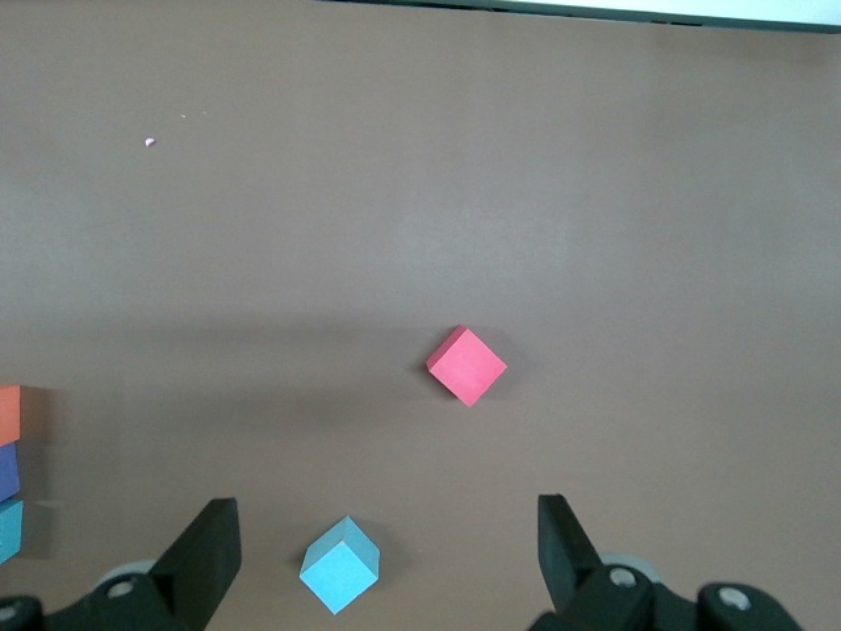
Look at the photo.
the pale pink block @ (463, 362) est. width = 6.6 cm
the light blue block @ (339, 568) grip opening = 8.1 cm
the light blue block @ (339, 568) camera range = 53.7 cm
